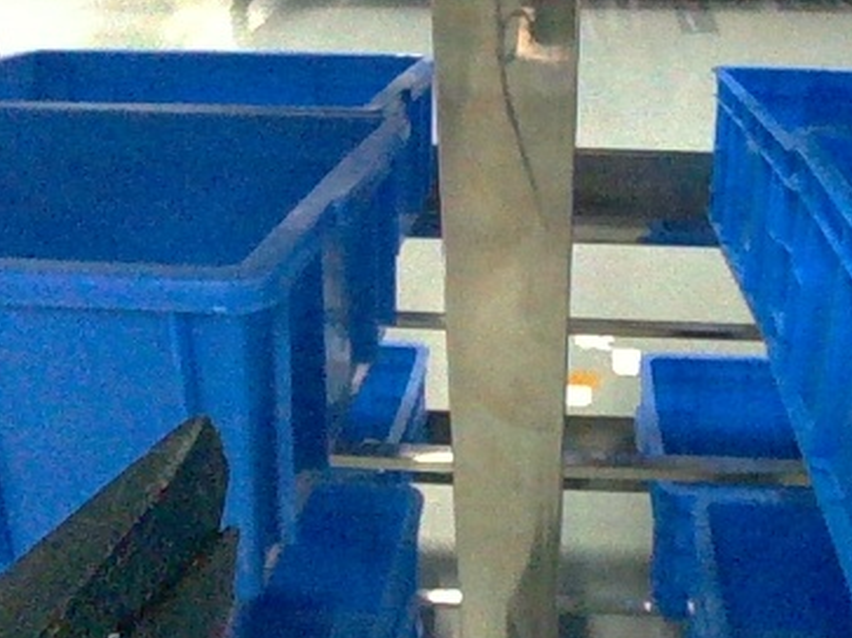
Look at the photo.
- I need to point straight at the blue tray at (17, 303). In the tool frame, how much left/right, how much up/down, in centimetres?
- It's 22.3 cm left and 15.2 cm down.
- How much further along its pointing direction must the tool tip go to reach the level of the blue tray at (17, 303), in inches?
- 9.8 in more.
